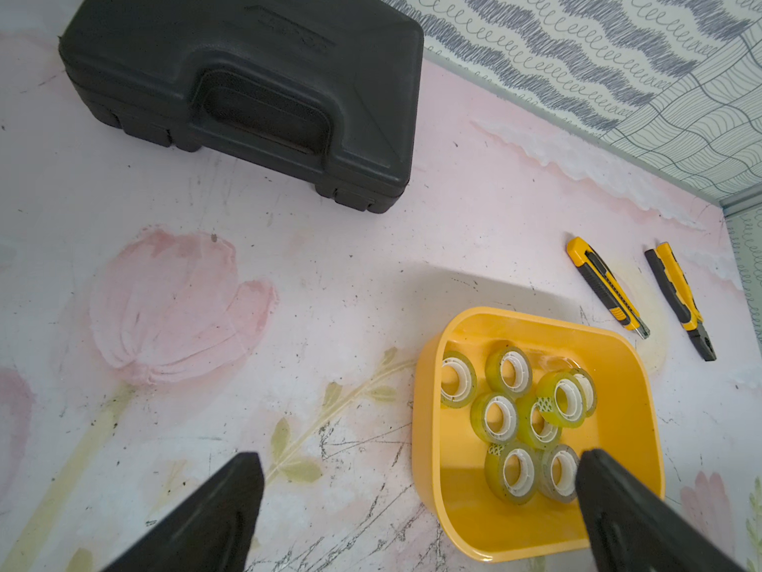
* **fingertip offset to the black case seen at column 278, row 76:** Left 106 millimeters, up 101 millimeters, forward 226 millimeters
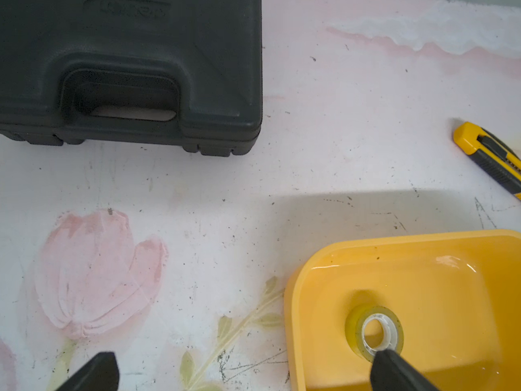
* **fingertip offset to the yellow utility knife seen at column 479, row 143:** Right 267 millimeters, up 16 millimeters, forward 246 millimeters
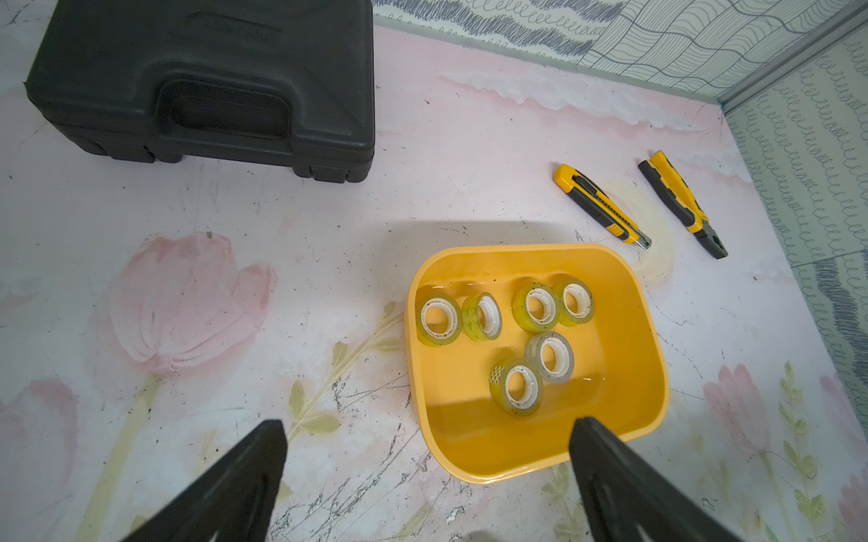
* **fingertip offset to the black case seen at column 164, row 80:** Left 199 millimeters, up 101 millimeters, forward 200 millimeters
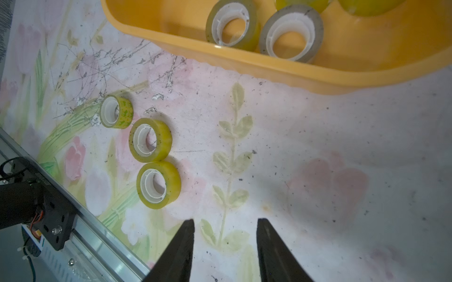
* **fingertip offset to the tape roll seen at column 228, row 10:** Right 3 millimeters, up 122 millimeters, forward 119 millimeters
